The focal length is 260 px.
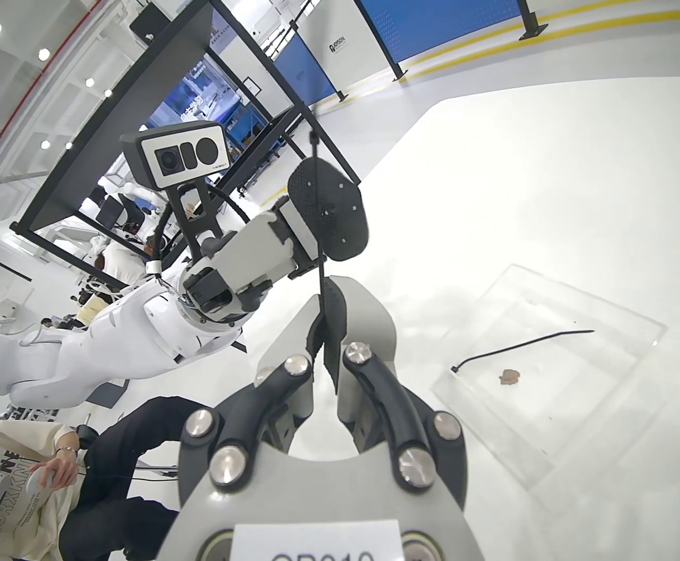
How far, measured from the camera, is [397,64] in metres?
2.488

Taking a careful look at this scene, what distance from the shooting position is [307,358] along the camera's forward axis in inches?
3.50

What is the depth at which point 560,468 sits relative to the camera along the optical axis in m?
0.144

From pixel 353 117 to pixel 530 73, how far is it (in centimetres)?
196.6

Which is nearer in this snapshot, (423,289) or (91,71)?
(423,289)

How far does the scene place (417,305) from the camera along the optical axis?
0.273m

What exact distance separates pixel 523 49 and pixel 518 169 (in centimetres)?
219.7

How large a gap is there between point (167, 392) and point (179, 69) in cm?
207.9

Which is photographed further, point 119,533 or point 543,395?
point 119,533

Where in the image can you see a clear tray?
(574, 424)

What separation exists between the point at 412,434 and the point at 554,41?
8.034ft

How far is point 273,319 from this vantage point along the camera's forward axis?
17.47 inches

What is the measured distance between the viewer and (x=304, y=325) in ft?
0.335

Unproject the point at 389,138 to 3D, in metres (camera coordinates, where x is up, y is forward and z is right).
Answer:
(1.202, 1.947, 0.471)

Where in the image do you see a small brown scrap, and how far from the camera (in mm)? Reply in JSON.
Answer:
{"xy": [510, 377], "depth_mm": 186}

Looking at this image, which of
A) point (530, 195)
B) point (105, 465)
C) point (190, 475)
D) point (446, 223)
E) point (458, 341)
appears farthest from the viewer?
point (105, 465)

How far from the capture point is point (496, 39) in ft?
5.634

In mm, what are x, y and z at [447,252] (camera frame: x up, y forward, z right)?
(40, 282, 132)

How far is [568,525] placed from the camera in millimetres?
128
